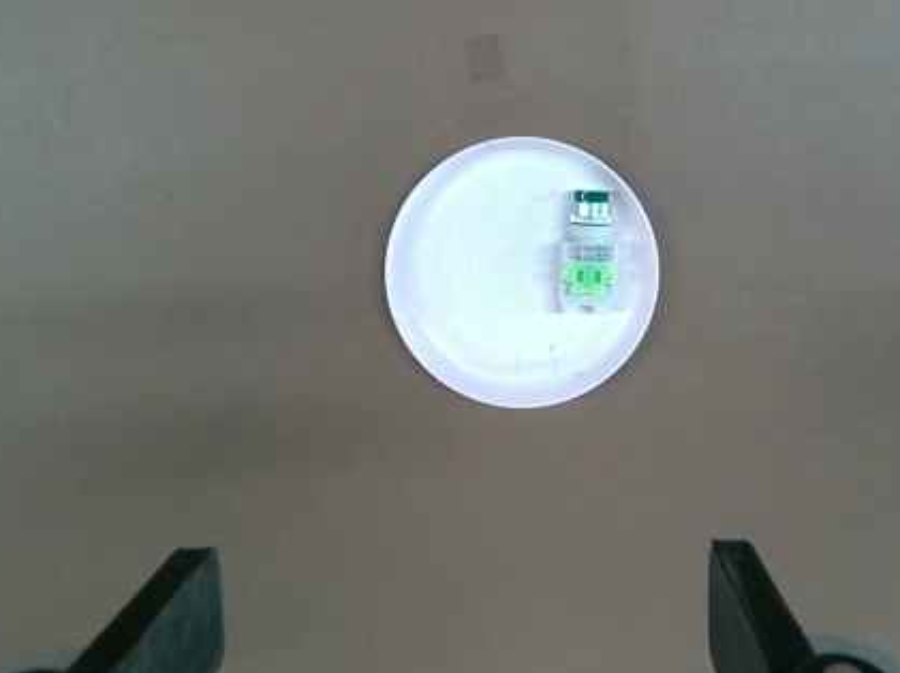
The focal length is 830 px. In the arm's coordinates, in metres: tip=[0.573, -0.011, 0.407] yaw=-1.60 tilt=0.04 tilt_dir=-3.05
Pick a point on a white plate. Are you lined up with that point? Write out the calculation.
White plate: pixel (475, 248)
Going straight down, the gripper lands at: (505, 265)
Offset right in the picture ≈ -0.020 m
Offset up in the picture ≈ 0.011 m
Picture right, in the arm's axes = (cos(yaw), sin(yaw)) = (cos(-1.60), sin(-1.60)) = (-0.029, -1.000)
Picture up, in the arm's axes = (-sin(yaw), cos(yaw)) = (1.000, -0.029)
Move = offset right × picture right + offset up × picture up = -0.020 × (-0.029, -1.000) + 0.011 × (1.000, -0.029) = (0.012, 0.020) m
Goal = tip + move = (0.573, -0.011) + (0.012, 0.020) = (0.585, 0.009) m
Length of the move = √(0.012² + 0.020²) = 0.023 m
Lined up (within 0.02 m)? 0.023 ≥ 0.02, so no
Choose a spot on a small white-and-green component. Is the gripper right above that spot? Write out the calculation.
Small white-and-green component: pixel (588, 251)
Going straight down, the gripper lands at: (505, 265)
Offset right in the picture ≈ 0.055 m
Offset up in the picture ≈ 0.013 m
Picture right, in the arm's axes = (cos(yaw), sin(yaw)) = (cos(-1.60), sin(-1.60)) = (-0.029, -1.000)
Picture up, in the arm's axes = (-sin(yaw), cos(yaw)) = (1.000, -0.029)
Move = offset right × picture right + offset up × picture up = 0.055 × (-0.029, -1.000) + 0.013 × (1.000, -0.029) = (0.011, -0.055) m
Goal = tip + move = (0.573, -0.011) + (0.011, -0.055) = (0.584, -0.066) m
Length of the move = √(0.011² + (-0.055)²) = 0.056 m
Lined up (within 0.02 m)? 0.056 ≥ 0.02, so no
